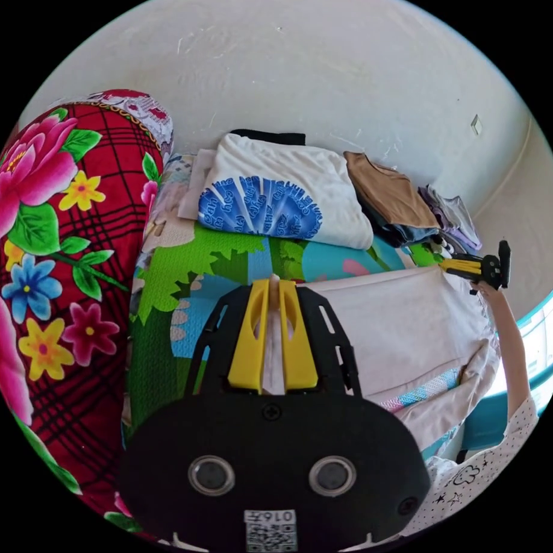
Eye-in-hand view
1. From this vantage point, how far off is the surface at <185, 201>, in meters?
0.284 m.
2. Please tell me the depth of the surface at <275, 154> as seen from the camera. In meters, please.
0.360 m.
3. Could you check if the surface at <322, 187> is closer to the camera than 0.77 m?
Yes.
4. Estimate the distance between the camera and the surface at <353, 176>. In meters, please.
0.431 m.
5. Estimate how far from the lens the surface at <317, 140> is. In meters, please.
0.459 m.
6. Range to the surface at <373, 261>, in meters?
0.363 m.
